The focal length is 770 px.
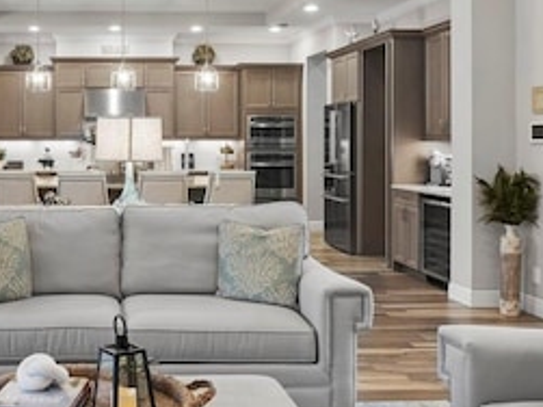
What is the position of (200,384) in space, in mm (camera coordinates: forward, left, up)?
(2486, 232, -565)

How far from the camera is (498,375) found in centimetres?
260

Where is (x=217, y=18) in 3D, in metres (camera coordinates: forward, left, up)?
(10.42, 0.73, 2.52)

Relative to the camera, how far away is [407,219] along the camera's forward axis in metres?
7.54

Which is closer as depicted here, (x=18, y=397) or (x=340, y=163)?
(x=18, y=397)

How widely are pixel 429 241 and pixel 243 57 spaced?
17.1ft

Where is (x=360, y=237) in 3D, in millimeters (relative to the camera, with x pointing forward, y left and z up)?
(8638, -896, -338)

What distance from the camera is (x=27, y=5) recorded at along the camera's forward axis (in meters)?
9.37

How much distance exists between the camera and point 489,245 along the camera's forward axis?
6080 millimetres

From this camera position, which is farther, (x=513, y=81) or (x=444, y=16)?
(x=444, y=16)

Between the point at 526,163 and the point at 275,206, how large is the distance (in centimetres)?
257

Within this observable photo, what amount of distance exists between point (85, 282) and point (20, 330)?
2.01 ft

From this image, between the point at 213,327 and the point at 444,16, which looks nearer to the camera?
the point at 213,327

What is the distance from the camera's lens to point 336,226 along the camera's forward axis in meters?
9.23

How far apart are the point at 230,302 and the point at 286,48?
843 centimetres

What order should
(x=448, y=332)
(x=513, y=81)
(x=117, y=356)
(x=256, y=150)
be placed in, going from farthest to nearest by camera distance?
(x=256, y=150)
(x=513, y=81)
(x=448, y=332)
(x=117, y=356)

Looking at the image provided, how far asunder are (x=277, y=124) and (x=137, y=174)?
5.02m

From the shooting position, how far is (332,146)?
9.34m

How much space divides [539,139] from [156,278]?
10.4ft

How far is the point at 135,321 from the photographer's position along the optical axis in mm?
3287

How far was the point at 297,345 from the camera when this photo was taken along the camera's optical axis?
3.36 meters

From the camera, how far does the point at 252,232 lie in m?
3.76

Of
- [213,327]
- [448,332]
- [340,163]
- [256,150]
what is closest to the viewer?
[448,332]
